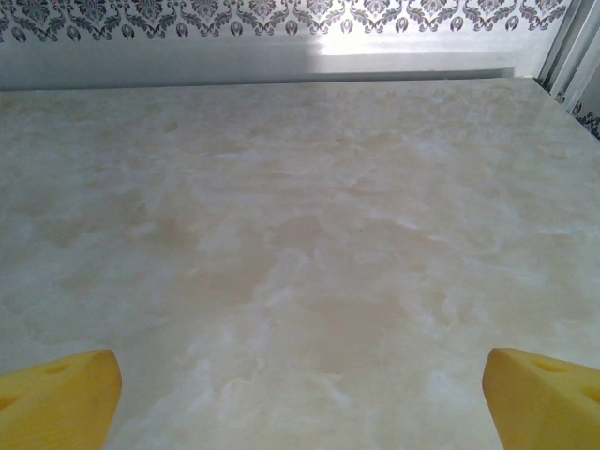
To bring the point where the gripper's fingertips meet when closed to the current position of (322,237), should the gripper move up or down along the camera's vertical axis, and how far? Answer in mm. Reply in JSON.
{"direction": "up", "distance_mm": 30}

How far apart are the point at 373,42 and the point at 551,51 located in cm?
20.4

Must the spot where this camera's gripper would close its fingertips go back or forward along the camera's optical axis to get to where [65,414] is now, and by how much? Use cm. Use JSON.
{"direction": "back", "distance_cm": 2.0}

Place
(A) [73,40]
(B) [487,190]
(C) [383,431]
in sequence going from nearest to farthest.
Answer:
(C) [383,431], (B) [487,190], (A) [73,40]

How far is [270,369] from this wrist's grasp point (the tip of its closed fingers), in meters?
0.093

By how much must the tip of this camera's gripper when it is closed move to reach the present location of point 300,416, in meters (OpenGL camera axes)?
(-0.001, -0.048, -0.070)

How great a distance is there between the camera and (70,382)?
0.075m

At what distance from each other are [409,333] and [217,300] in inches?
4.12

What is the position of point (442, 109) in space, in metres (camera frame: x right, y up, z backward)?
(0.137, 0.115, -0.352)

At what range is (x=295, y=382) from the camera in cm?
17.4

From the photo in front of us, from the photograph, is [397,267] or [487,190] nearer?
[397,267]

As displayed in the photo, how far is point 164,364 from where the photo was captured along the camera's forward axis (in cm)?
18.1

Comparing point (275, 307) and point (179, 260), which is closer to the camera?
point (275, 307)

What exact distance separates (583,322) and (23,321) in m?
0.301

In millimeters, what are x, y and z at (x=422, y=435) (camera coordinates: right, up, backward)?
(52, -89, -157)

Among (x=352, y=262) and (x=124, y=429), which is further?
(x=352, y=262)

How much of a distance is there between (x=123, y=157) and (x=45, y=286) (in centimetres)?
13.0

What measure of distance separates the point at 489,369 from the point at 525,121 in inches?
12.51

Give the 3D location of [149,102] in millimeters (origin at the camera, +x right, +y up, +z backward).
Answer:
(-153, 128, -371)

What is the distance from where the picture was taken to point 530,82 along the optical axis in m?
0.389

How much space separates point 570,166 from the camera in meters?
0.286

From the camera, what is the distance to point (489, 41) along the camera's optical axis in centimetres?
41.0

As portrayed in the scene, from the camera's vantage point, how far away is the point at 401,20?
394mm

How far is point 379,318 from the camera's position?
0.646 feet

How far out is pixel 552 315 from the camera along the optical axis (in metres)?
0.196

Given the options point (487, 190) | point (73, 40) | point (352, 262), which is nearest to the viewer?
point (352, 262)

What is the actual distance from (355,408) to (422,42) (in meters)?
0.395
